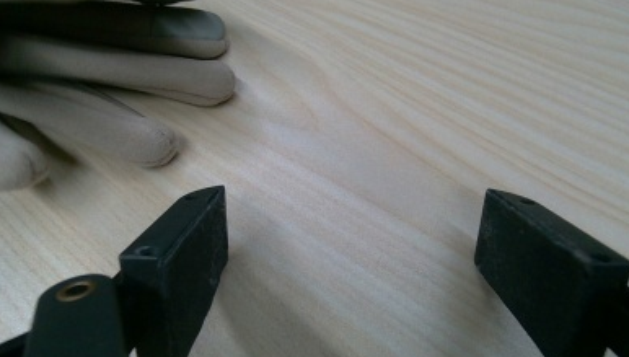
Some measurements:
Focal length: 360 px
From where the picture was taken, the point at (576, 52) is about 14.9 centimetres away.
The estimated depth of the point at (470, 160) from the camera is 12.3 centimetres.
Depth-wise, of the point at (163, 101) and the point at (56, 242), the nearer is the point at (56, 242).
